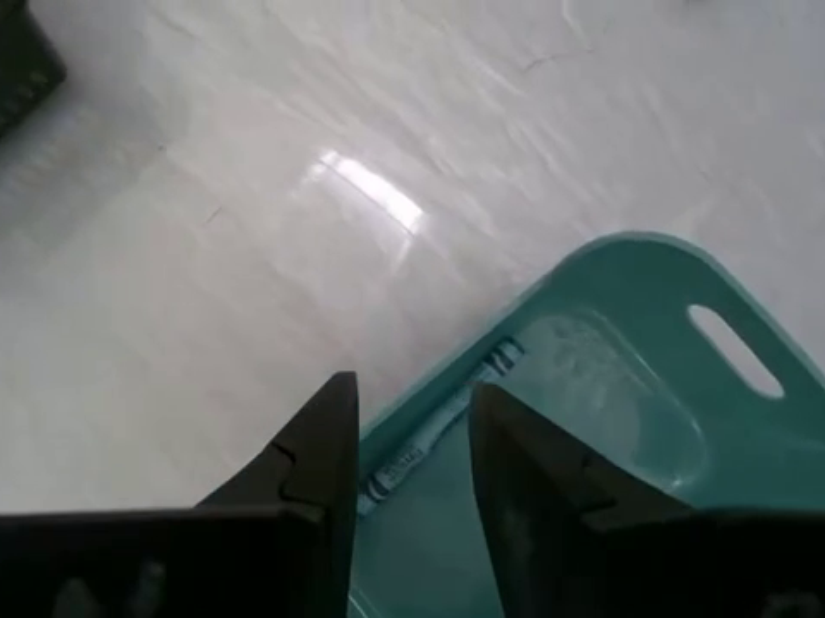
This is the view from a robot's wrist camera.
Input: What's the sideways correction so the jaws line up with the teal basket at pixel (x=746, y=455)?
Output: 109 mm to the right
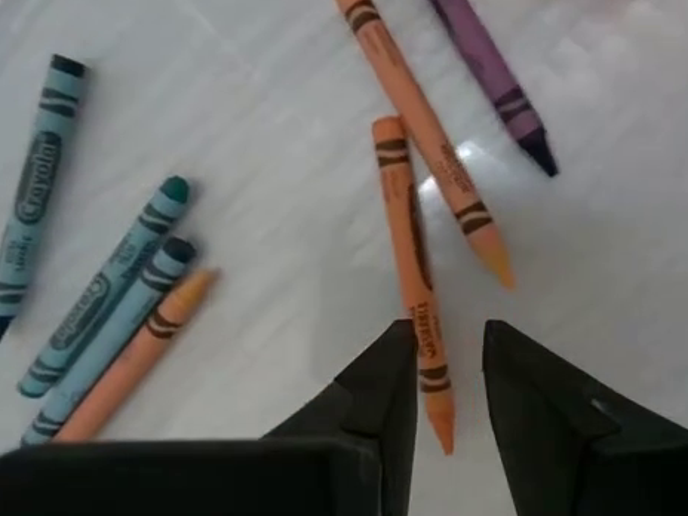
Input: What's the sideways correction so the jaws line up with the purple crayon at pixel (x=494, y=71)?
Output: 12 mm to the right
